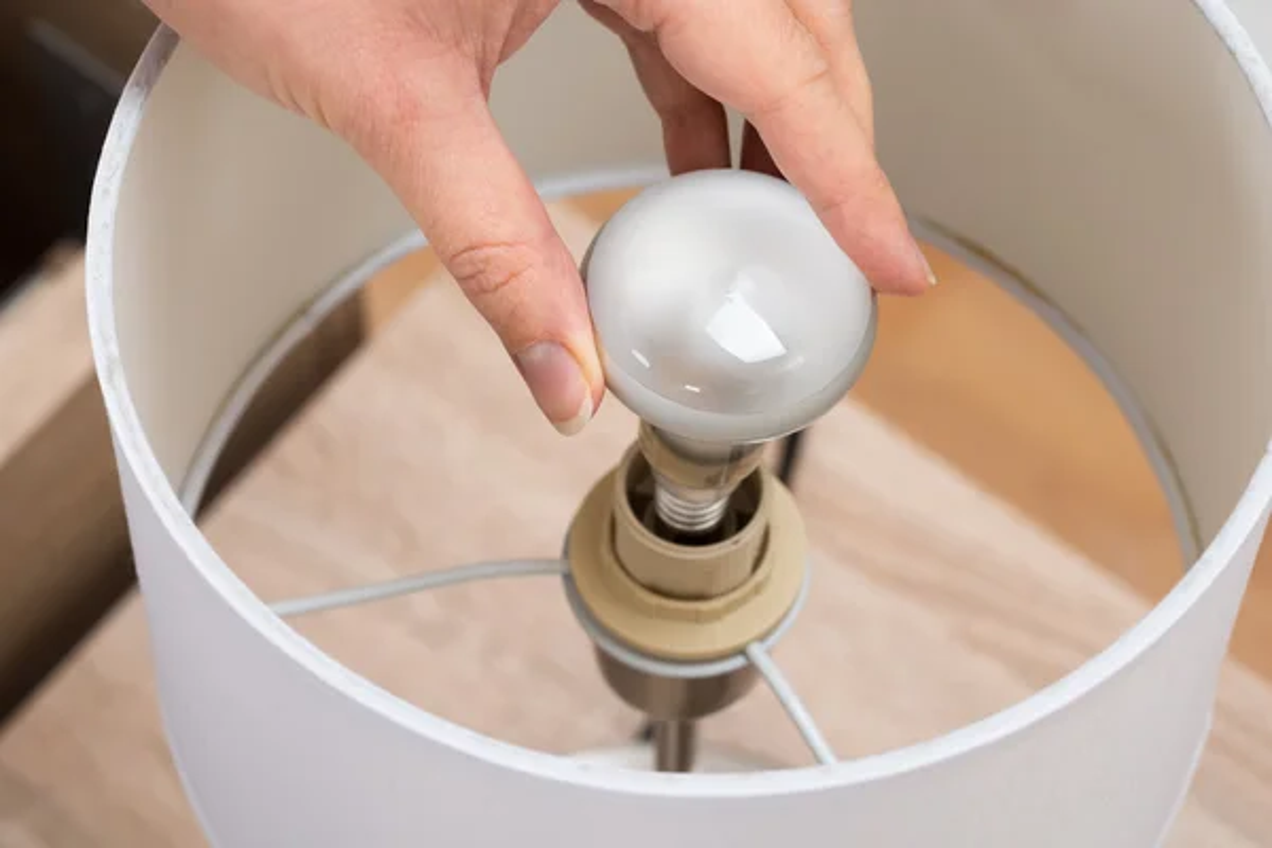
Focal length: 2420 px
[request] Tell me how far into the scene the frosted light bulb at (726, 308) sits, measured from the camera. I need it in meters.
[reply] 0.406
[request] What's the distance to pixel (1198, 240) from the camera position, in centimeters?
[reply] 46.7
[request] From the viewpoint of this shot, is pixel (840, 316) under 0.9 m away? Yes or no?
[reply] yes
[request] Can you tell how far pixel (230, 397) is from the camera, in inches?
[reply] 19.6
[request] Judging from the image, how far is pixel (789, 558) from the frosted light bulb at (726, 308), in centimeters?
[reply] 11.4
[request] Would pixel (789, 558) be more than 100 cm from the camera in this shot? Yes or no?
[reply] no
